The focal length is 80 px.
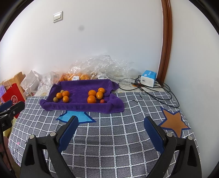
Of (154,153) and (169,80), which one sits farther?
(169,80)

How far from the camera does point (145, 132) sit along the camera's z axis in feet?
0.813

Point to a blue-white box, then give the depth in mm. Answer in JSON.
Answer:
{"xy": [148, 78], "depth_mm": 473}

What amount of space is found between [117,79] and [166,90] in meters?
0.338

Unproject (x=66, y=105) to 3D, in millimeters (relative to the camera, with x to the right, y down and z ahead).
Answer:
(-185, 53, 318)

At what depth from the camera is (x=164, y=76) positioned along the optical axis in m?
0.566

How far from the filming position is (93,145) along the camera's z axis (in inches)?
8.56

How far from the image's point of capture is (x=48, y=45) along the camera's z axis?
0.460m

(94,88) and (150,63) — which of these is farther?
(150,63)

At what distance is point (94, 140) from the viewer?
233mm

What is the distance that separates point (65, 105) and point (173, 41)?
0.750m

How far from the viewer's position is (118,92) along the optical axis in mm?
452

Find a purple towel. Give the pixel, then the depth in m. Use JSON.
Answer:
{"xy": [81, 106], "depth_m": 0.321}

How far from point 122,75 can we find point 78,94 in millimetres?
308

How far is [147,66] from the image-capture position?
59.3cm

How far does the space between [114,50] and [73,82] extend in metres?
0.347

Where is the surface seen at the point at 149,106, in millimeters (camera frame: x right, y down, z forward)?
(178, 59, 354)

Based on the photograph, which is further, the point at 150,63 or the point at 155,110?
the point at 150,63

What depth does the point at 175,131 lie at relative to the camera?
229mm
